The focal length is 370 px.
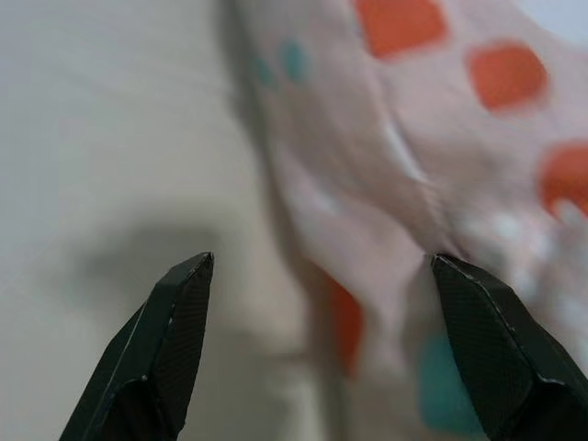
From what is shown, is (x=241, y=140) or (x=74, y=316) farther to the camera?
(x=241, y=140)

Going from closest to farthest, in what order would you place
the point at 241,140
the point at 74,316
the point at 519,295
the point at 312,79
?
1. the point at 519,295
2. the point at 312,79
3. the point at 74,316
4. the point at 241,140

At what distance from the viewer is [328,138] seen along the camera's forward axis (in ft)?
0.386

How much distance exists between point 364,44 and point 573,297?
8.2 cm

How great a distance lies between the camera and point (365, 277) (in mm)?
115

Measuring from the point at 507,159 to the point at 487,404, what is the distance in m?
0.058

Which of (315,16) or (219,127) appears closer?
(315,16)

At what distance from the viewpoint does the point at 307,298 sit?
17.0cm

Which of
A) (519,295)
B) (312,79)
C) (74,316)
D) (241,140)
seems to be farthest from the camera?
(241,140)

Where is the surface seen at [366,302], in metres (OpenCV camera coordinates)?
(0.022, 0.027, 0.115)

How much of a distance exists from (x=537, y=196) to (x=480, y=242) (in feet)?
0.065

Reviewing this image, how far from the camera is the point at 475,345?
0.275 ft

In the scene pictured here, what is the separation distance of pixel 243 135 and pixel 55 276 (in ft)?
0.345

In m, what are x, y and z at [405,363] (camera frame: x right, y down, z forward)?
(0.033, 0.044, 0.111)

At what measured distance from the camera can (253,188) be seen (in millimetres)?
182

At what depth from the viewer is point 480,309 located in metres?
0.083

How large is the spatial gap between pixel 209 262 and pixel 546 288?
3.47 inches

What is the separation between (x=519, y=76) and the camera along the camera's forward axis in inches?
3.69

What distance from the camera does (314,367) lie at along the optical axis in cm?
16.0

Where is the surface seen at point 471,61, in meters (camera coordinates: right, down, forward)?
(0.047, -0.041, 0.098)

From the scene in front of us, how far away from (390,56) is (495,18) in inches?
1.20

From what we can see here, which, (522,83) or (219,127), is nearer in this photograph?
(522,83)

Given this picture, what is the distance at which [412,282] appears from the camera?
109 mm
